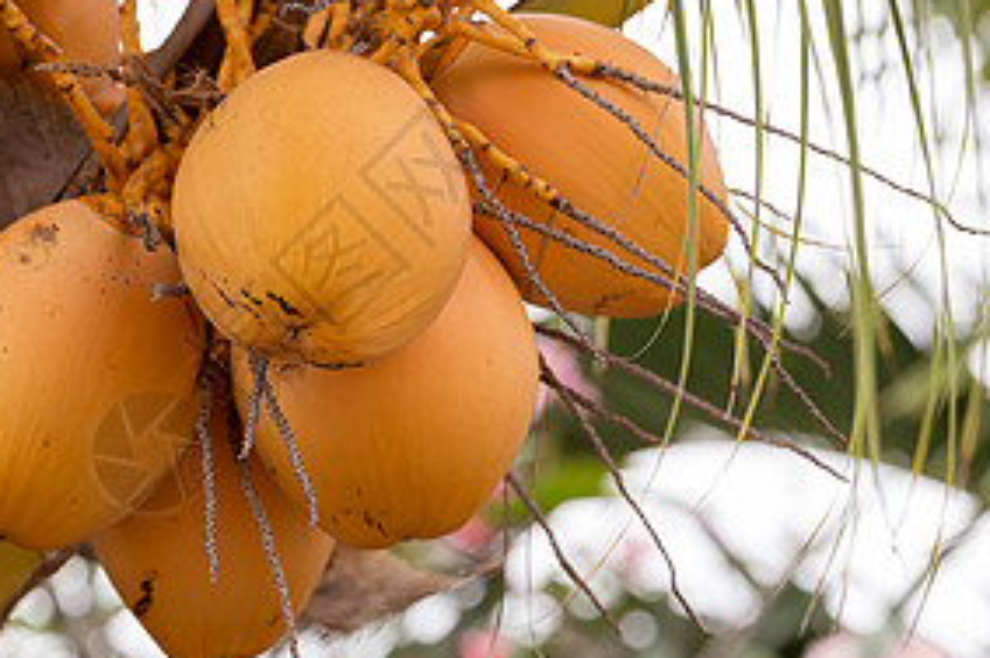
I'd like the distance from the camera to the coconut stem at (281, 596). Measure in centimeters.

Roughly 187.2 cm from the viewpoint.

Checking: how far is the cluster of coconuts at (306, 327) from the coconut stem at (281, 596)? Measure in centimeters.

Estimated: 21.8 cm.

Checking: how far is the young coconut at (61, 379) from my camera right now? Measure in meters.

Somewhere near 1.833 m.

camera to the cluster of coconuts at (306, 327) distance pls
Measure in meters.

It's about 1.729 m away.

